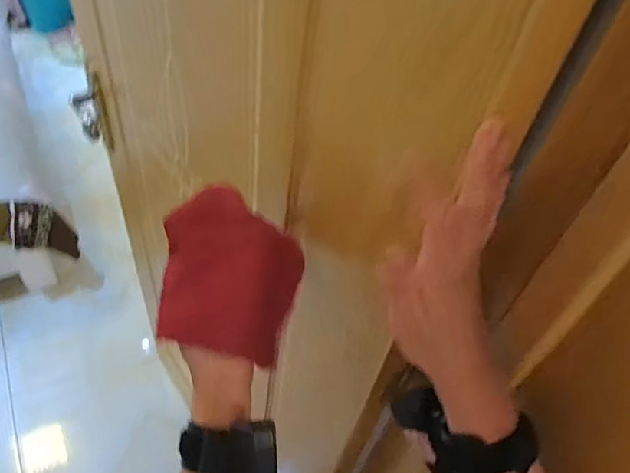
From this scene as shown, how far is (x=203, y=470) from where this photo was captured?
0.36 meters

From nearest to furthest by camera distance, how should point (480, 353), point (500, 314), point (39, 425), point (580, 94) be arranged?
point (580, 94) < point (480, 353) < point (500, 314) < point (39, 425)

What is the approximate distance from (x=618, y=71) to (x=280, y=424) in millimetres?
1182

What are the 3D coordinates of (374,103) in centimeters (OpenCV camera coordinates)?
(3.4, -8.2, 33.5)

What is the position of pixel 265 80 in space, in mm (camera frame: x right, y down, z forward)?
(-45, -129, 427)

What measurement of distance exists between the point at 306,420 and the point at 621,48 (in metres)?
1.16

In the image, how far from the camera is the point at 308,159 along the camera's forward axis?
16.67 inches

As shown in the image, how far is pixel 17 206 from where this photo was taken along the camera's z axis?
1.34 m

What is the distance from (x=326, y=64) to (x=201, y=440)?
293 millimetres

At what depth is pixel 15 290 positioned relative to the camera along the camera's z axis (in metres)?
1.58

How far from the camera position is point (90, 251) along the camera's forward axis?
1717mm

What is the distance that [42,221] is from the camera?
1406 mm

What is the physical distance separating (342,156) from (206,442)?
242mm

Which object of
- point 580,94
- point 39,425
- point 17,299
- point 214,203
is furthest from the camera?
point 17,299

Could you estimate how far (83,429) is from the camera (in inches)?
51.92

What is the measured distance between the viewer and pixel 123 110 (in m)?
0.81

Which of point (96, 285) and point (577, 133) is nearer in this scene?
point (577, 133)

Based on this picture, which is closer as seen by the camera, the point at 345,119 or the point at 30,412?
the point at 345,119

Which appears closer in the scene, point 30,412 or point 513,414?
point 513,414

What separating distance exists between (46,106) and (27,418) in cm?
159.7

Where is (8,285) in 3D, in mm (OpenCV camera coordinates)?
(-1067, 168, 1563)

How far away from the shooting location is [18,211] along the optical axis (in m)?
1.35

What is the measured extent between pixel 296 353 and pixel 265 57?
39.16 inches
